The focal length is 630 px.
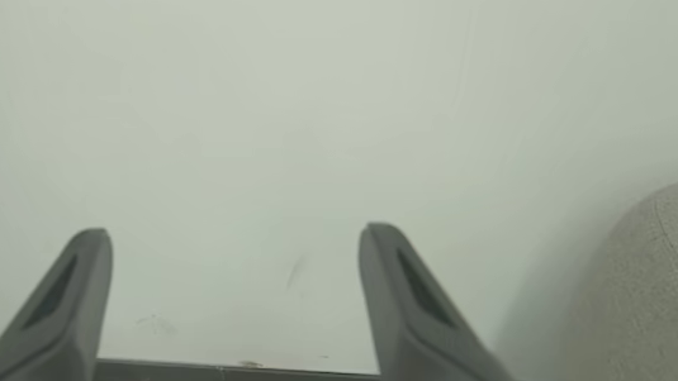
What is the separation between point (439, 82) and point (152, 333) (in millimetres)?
435

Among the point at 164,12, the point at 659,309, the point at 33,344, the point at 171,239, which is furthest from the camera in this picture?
the point at 171,239

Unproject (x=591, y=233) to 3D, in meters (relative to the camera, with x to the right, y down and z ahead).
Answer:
(0.215, 0.038, 0.603)

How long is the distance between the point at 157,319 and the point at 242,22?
1.214 feet

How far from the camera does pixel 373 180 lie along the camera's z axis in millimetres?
595

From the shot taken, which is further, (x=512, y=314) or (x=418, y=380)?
(x=512, y=314)

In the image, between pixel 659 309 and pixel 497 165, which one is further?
pixel 497 165

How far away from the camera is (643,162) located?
1.852ft

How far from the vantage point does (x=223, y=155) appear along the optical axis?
1.946 ft

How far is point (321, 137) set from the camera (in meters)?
0.576

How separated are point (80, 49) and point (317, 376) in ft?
1.458

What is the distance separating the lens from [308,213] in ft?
2.030

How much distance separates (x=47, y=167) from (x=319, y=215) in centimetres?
28.8

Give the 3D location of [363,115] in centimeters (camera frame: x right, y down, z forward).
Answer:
(1.9, -6.5, 56.3)

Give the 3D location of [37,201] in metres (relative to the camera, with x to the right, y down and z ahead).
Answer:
(-0.327, 0.011, 0.639)

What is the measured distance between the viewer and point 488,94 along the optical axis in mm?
545

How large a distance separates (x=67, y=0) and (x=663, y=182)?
52.3cm

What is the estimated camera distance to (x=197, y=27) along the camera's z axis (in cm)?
53.2

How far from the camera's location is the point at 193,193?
0.617 metres

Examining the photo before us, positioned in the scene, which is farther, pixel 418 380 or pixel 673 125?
pixel 673 125

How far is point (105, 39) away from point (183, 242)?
225 mm

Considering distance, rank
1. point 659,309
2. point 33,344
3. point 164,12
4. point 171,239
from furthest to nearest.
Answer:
point 171,239 → point 164,12 → point 659,309 → point 33,344

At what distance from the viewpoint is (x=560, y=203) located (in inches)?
23.21
